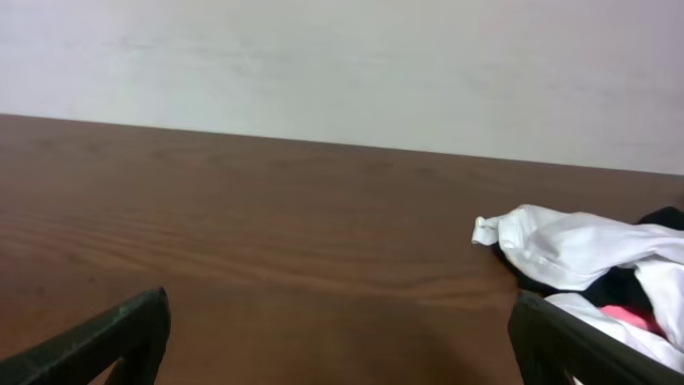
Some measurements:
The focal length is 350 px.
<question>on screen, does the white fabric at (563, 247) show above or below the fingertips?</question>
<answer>above</answer>
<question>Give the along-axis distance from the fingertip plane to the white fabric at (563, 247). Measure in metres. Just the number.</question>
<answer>0.182</answer>
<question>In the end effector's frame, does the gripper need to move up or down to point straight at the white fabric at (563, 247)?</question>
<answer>down</answer>
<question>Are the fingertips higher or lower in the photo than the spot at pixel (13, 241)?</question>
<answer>lower</answer>
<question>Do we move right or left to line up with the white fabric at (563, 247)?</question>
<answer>right</answer>
